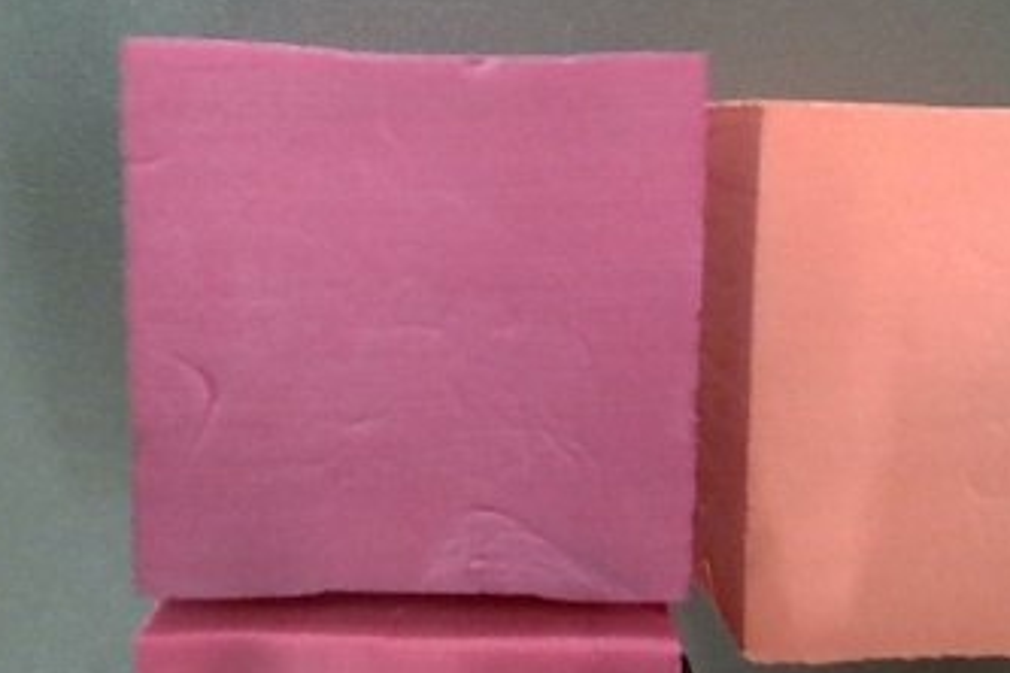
- To centre the small orange matte foam cube @ (x=996, y=331) in the frame, would a right or left pan of the camera help?
= right
- A list of the two items meant to run from left to right was accidentally written right to left. Which item heads that mistaken list, the small orange matte foam cube @ (x=996, y=331) or the pink block @ (x=417, y=271)?
= the small orange matte foam cube
